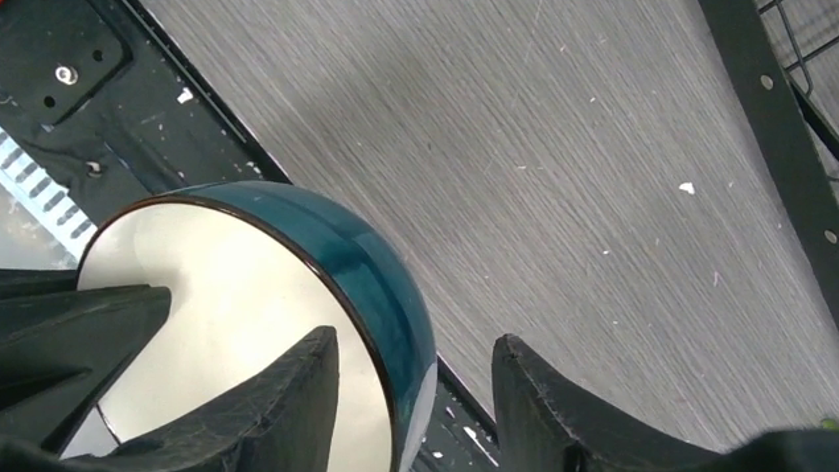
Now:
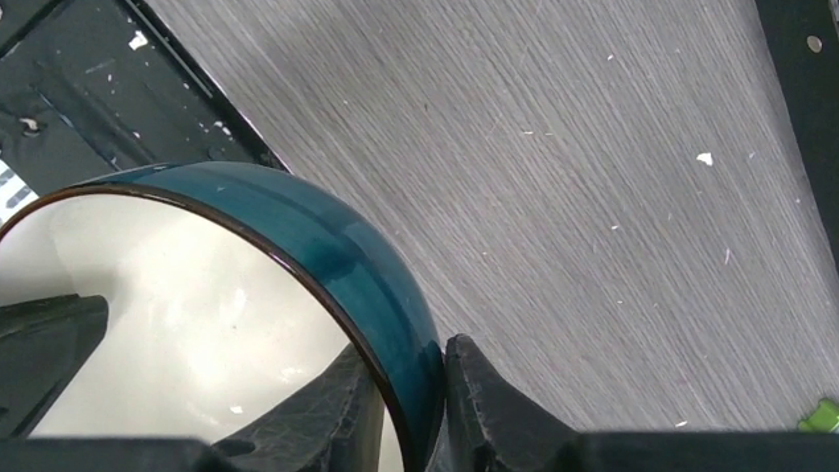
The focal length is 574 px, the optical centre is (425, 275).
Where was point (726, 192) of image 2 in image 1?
[709, 218]
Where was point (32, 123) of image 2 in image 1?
[96, 166]
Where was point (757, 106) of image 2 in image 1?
[732, 139]
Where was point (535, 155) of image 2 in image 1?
[529, 187]
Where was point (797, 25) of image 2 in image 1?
[750, 66]
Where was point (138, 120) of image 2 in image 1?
[182, 162]
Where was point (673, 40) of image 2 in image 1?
[649, 83]
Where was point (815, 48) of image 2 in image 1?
[768, 85]
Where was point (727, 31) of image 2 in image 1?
[698, 74]
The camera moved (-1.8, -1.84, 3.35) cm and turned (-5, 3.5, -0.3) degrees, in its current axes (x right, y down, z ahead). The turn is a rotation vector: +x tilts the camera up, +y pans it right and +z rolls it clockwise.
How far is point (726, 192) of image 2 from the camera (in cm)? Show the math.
Match in image 1: (709, 218)
Lens distortion: small
With the camera's turn undone = (709, 218) rotated by (5, -3.5, 0.3) degrees = (670, 171)
Disparity in x = 670 − 726 = -56 px
Pixels from centre = 670 − 425 = 245 px
Depth = (focal length × move right − pixels from centre × move ahead) ÷ disparity = (574 × (-1.8) − 245 × 3.35) ÷ (-56) = (-1033.2 − 820.75) ÷ (-56) = -1853.95 ÷ (-56) = 33.1 cm
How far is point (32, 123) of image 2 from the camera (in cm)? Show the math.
Match in image 1: (96, 166)
Lens distortion: small
With the camera's turn undone = (96, 166) rotated by (5, -3.5, 0.3) degrees = (41, 106)
Disparity in y = 106 − 123 = -17 px
Pixels from centre = 106 − 275 = -169 px
Depth = (focal length × move down − pixels from centre × move ahead) ÷ disparity = (574 × (-1.84) − (-169) × 3.35) ÷ (-17) = (-1056.16 − (-566.15)) ÷ (-17) = -490.01 ÷ (-17) = 28.8 cm
